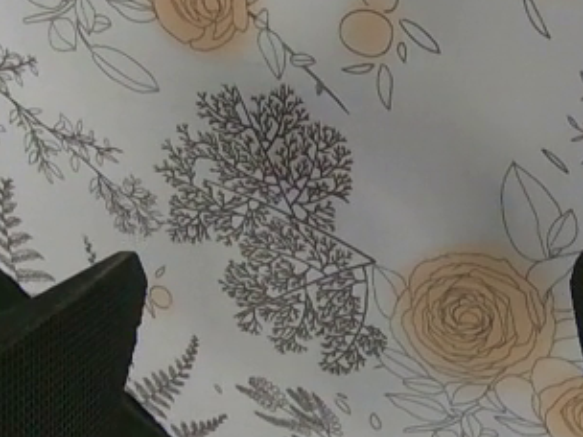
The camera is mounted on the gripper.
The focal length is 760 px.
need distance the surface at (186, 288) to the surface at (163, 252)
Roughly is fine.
about 13mm

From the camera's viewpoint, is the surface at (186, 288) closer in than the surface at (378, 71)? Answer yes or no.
no

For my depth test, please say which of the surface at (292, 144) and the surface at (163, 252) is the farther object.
the surface at (163, 252)

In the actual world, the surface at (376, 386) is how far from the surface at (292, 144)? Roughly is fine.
about 73mm

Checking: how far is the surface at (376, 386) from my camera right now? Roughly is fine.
about 212mm

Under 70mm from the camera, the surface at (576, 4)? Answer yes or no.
no

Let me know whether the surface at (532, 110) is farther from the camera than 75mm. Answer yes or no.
yes

